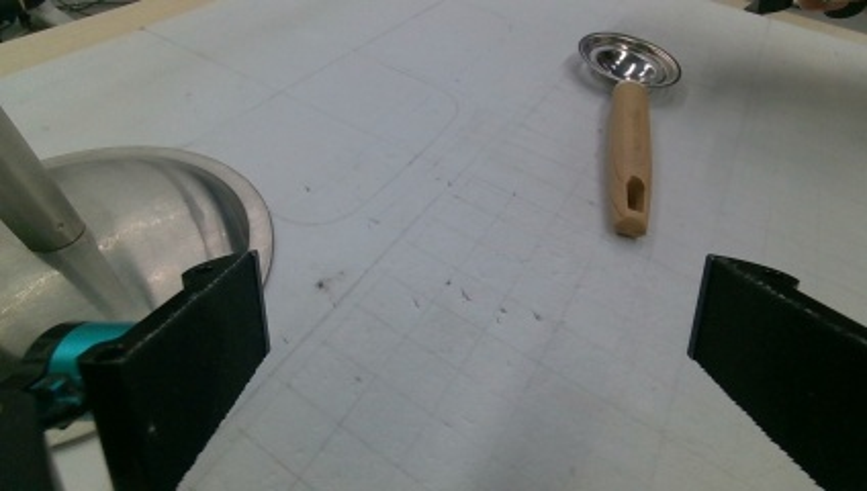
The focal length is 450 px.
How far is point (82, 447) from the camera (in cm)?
12.3
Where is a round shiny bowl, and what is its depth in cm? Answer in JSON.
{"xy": [622, 56], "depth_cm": 32.9}
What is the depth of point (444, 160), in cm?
24.5
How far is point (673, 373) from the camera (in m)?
0.172
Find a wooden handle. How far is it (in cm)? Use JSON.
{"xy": [630, 107], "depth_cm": 26.7}
